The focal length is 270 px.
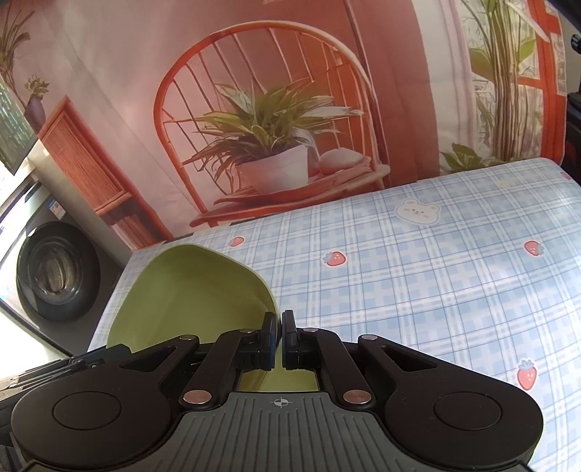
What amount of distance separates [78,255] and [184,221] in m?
0.924

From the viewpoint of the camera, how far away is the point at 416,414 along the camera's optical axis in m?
0.047

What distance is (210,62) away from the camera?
360mm

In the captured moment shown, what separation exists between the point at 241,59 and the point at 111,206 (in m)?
0.491

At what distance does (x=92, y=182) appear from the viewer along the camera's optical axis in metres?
0.551

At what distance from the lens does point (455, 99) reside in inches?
14.11

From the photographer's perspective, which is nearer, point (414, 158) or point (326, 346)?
point (326, 346)

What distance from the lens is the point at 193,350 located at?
0.278 feet

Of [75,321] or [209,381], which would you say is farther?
[75,321]

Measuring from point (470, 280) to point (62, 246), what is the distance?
5.085ft

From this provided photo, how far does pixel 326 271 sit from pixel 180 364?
0.936 ft

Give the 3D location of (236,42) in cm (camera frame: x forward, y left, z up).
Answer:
(33.2, 6.5, 33.5)

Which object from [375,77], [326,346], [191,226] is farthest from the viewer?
[191,226]

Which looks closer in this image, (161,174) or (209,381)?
(209,381)

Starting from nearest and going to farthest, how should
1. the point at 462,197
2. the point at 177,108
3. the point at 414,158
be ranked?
the point at 462,197 → the point at 177,108 → the point at 414,158

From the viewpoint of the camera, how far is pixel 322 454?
40 millimetres

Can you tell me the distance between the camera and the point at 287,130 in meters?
0.453

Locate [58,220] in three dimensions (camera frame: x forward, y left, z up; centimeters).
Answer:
(101.1, 108.1, 16.2)

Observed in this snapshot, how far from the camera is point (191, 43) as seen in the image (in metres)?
0.330

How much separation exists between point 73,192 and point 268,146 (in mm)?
1156

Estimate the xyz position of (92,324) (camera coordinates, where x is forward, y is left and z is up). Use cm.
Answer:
(111.6, 94.3, -35.8)

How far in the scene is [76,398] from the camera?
0.045 meters

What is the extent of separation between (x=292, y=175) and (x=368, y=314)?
0.333 m
